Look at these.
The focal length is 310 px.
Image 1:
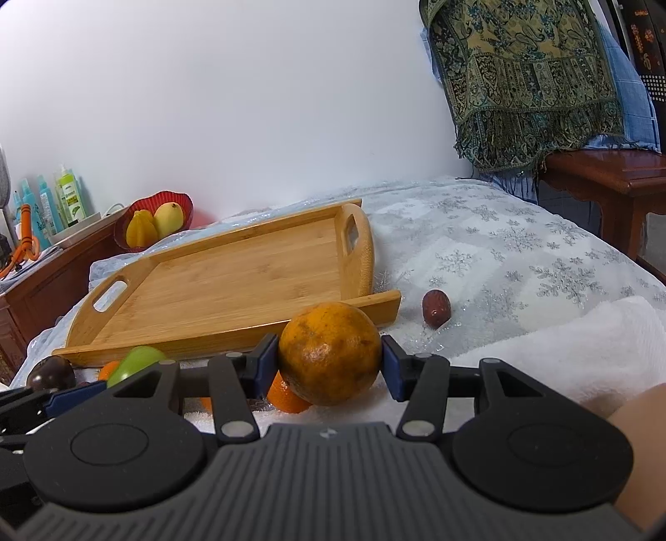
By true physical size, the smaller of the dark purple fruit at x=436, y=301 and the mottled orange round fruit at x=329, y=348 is the dark purple fruit.
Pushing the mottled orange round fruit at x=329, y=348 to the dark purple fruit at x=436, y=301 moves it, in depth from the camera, farther
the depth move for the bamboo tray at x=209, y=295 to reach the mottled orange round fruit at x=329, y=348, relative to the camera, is closer
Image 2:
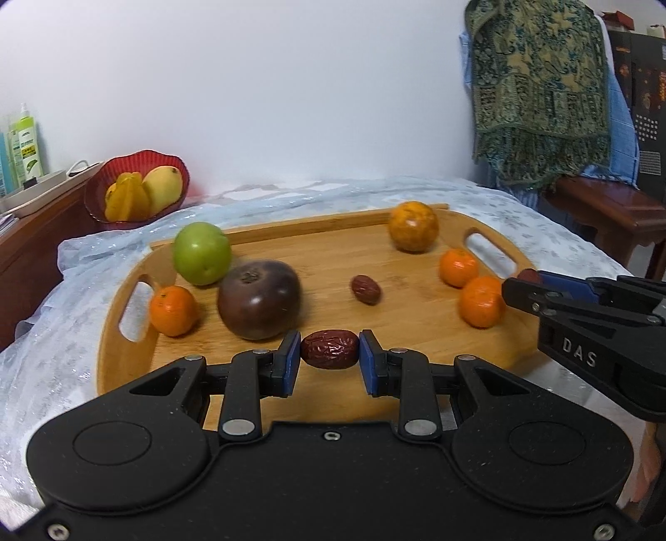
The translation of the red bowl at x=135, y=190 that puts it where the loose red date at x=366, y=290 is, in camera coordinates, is 34 cm to the right, 14 cm down and 17 cm back.
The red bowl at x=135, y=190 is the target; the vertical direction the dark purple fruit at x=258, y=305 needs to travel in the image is up.
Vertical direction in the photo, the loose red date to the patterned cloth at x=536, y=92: up.
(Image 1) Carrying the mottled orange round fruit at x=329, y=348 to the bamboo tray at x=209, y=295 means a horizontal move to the left in the frame.
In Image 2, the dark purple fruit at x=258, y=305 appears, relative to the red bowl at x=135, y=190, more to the right.
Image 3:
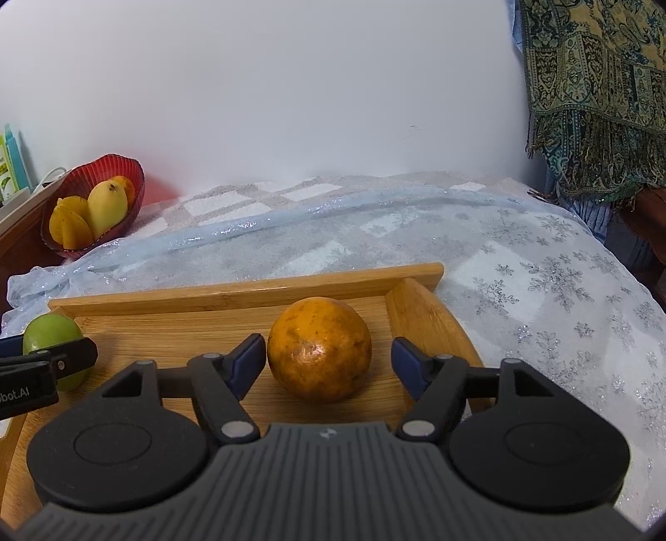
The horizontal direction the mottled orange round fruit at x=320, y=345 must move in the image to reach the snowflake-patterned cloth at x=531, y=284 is right.
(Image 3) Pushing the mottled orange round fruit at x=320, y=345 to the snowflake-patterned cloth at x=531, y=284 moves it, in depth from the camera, farther
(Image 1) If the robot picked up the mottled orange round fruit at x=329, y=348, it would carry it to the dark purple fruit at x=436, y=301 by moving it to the right in the frame.
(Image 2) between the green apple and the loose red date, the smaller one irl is the loose red date.
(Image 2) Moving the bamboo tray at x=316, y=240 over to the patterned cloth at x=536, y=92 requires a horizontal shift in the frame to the right.
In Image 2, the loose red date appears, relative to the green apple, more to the right.
